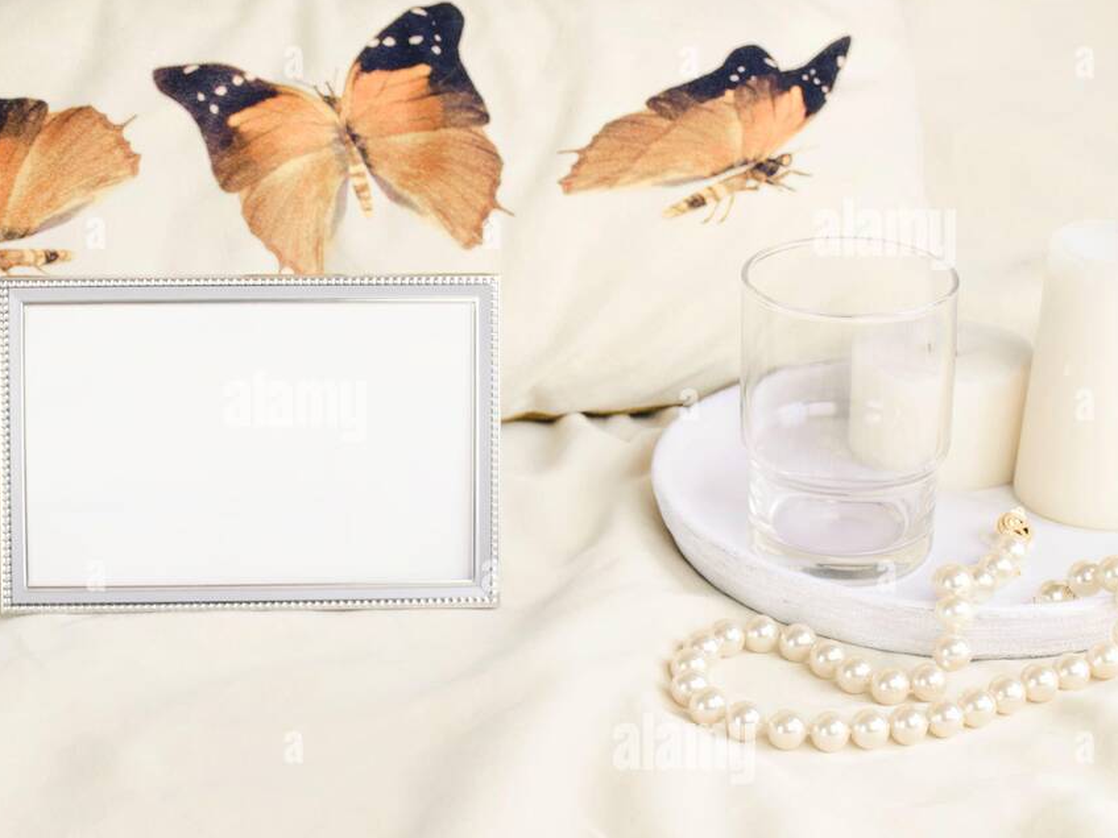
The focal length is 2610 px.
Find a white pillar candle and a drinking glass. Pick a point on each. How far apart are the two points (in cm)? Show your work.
White pillar candle: at (985, 407), depth ≈ 89.6 cm
Drinking glass: at (844, 403), depth ≈ 86.1 cm
Difference across the image ≈ 5.6 cm
Depth difference = 89.6 - 86.1 = 3.5 cm
Straight-line distance = √(difference across the image² + depth difference²) = √(5.6² + 3.5²) = 6.6 cm
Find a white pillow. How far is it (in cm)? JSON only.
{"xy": [160, 204], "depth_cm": 90.2}
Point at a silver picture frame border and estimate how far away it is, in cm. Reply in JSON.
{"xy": [251, 293], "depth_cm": 85.5}
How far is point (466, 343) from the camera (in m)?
0.858
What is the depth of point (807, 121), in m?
0.939
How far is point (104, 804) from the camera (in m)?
0.778
